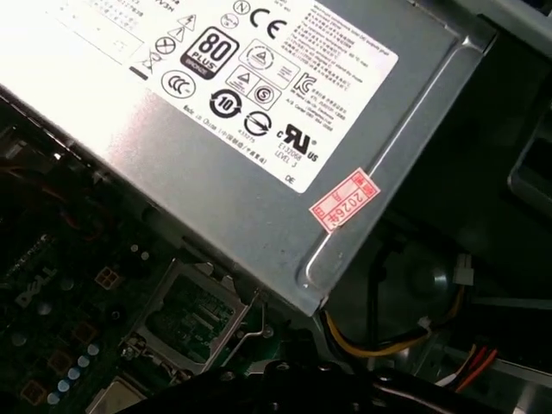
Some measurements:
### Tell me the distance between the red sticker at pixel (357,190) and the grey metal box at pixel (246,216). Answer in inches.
1.0 inches.

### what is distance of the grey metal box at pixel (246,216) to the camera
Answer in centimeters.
6.9 centimeters.

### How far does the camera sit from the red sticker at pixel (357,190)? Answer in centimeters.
7.3 centimeters.

